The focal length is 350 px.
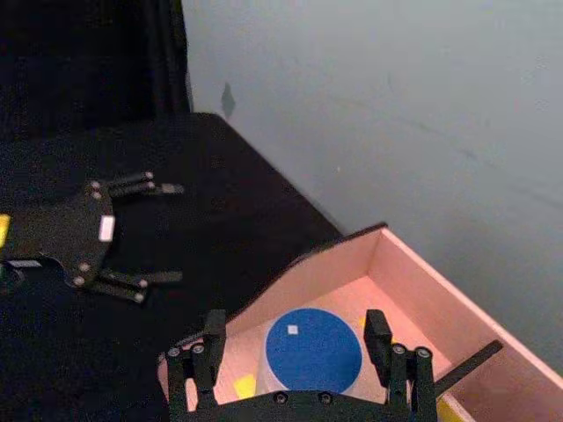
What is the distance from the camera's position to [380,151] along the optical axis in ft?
1.23

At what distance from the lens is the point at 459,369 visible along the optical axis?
0.19 metres

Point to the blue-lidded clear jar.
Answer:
(314, 351)

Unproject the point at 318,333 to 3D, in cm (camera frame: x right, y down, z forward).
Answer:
(2.2, 6.8, 19.3)

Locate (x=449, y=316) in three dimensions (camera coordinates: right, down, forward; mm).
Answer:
(115, 72, 233)

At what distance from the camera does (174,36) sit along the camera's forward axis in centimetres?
76.5

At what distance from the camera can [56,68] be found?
0.69 meters

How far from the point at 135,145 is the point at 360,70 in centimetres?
42.7

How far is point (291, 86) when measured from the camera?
1.586 ft

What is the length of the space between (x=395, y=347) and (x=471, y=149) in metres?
0.21

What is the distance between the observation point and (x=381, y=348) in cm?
14.2

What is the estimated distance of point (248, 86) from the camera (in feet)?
1.96

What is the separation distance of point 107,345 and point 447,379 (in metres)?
0.29

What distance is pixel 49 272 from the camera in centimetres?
38.9

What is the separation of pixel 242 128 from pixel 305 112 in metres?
0.23

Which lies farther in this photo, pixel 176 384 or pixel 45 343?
pixel 45 343

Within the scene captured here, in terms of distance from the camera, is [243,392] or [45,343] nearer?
[243,392]

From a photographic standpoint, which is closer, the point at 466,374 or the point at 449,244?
the point at 466,374
